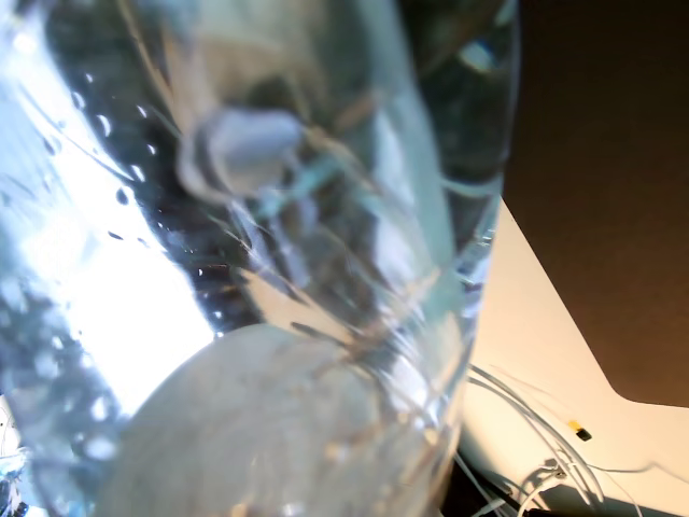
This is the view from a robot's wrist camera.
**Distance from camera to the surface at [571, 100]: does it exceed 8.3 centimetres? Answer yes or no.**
yes

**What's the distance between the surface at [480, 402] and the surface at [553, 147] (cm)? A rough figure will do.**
21 centimetres

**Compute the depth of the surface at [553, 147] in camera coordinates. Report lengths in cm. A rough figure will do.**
17 centimetres

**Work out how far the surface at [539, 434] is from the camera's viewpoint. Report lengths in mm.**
283 millimetres

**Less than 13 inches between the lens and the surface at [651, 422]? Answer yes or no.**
yes

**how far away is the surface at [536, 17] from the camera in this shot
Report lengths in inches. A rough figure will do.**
6 inches

